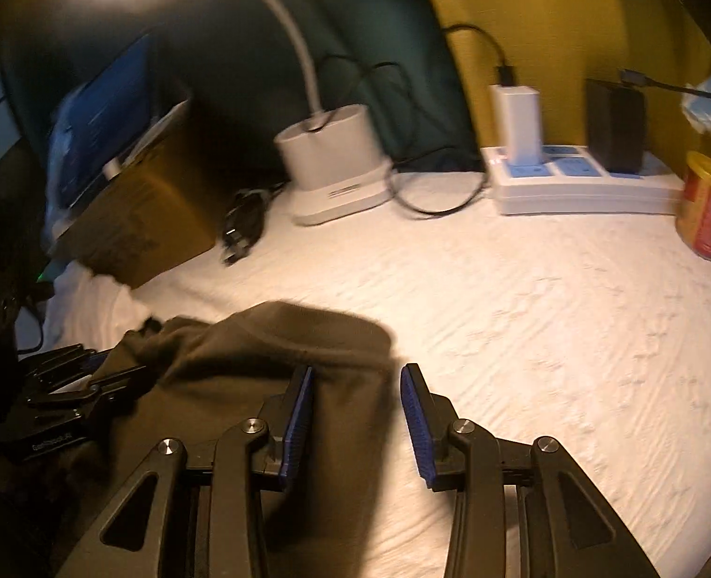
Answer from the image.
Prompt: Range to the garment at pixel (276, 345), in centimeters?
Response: It's 11.9 cm away.

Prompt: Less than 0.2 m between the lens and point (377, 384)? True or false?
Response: True.

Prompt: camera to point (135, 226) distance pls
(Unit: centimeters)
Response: Close to 24.2 cm.

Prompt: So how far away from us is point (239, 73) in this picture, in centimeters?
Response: Point (239, 73) sits about 21.8 cm away.

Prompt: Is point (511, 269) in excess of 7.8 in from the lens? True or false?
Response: False.

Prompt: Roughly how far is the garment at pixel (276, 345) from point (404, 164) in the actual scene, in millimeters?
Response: I get 223 mm.

